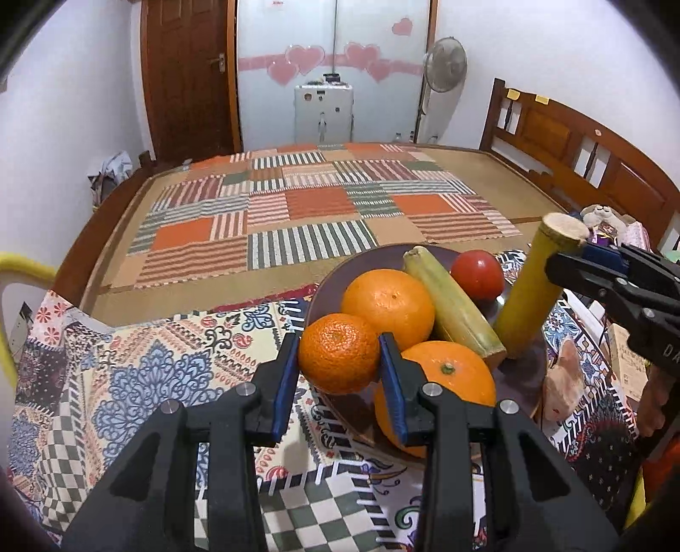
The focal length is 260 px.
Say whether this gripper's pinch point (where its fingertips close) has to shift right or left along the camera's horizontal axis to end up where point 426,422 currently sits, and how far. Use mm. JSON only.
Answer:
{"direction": "right", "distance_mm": 26}

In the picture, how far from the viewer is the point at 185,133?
188.9 cm

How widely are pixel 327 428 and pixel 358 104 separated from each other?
2106 millimetres

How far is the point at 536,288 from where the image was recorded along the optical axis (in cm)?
12.7

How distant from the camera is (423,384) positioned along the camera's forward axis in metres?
0.079

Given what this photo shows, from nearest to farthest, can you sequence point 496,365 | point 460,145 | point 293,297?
point 496,365
point 293,297
point 460,145

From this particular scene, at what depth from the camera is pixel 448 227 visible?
659mm

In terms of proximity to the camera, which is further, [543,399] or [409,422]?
[543,399]

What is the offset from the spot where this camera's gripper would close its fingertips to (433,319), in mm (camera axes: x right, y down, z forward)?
(61, -5, 32)

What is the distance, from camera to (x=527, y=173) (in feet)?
3.603

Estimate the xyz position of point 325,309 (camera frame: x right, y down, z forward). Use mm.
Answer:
(-11, 27, 193)

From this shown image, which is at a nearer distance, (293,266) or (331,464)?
(331,464)

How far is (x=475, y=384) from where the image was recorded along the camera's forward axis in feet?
0.351

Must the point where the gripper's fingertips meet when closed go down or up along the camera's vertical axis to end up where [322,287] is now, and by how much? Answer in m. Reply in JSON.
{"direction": "up", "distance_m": 0.024}

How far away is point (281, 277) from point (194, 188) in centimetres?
58.6

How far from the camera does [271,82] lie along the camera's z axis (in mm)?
1437

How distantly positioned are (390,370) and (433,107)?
2.181 metres

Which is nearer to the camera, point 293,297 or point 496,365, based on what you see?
point 496,365

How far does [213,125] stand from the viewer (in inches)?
76.30

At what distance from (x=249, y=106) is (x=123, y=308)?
170.3 centimetres

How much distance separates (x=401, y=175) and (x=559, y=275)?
2.871 ft

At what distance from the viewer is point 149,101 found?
4.972ft

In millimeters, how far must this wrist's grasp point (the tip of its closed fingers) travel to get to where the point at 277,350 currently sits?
80

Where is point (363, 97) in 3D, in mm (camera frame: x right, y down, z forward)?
(174, -1358, 1675)

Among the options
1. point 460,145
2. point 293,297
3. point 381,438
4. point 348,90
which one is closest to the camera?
point 381,438

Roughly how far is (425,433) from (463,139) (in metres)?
1.987

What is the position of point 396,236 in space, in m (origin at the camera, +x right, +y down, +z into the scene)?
(0.134, -0.090, 0.614)
